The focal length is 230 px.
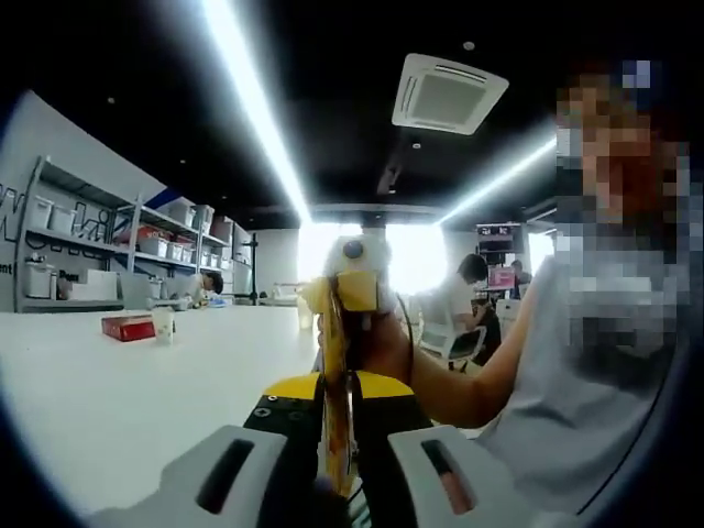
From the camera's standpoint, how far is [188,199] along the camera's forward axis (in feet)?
11.648

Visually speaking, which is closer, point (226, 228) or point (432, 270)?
point (226, 228)

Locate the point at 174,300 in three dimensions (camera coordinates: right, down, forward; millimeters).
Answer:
(-1093, 210, 1169)

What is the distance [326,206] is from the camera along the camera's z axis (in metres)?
4.817

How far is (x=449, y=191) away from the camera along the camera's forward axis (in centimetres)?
396.6

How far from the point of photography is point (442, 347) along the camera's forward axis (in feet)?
5.391

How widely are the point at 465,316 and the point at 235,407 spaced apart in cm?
167.7

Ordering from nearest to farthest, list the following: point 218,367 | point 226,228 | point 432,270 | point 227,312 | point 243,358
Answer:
point 218,367 → point 243,358 → point 227,312 → point 226,228 → point 432,270

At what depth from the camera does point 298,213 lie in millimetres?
4969

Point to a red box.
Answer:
(128,327)

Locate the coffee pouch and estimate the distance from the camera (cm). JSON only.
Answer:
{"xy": [336, 385], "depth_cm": 10.9}

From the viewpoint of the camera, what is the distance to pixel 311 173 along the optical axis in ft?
11.498

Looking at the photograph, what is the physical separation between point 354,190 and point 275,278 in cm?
264.9

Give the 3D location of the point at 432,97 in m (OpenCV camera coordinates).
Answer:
(0.768, -1.527, 1.579)

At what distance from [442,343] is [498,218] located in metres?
4.516

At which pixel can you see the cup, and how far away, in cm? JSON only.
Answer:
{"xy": [163, 323], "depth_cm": 49.1}

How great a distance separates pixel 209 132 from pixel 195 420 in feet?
10.108

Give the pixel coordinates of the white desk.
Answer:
(121, 385)

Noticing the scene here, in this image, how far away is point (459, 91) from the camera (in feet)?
4.699

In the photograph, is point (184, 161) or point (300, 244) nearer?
point (184, 161)

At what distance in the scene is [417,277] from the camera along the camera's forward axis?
5147mm
